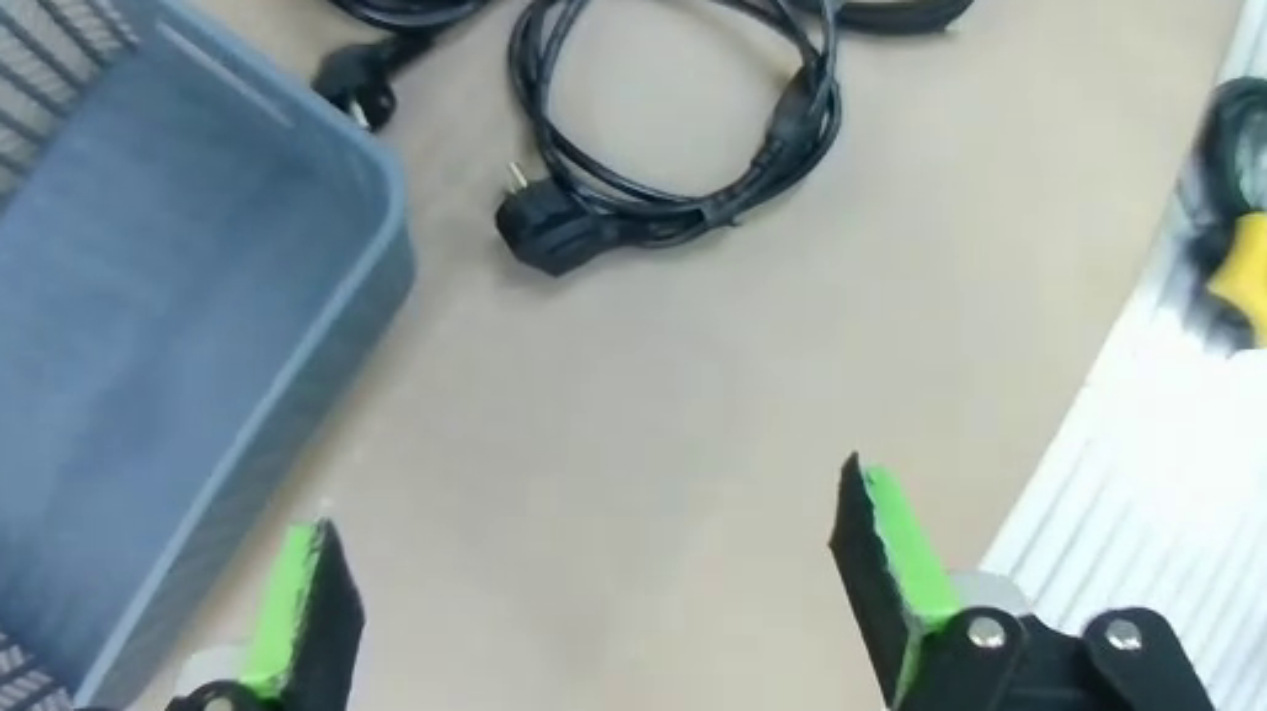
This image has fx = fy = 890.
### Would you mind estimating how wide the plug at (552, 232) is? (Unit: cm) Tell me briefly.
From the image, the width of the plug at (552, 232) is estimated at 4.6 centimetres.

### What is the distance between the camera and the plug at (552, 232)? (Unit: cm) Tell me briefly.
The plug at (552, 232) has a depth from the camera of 38.0 centimetres.

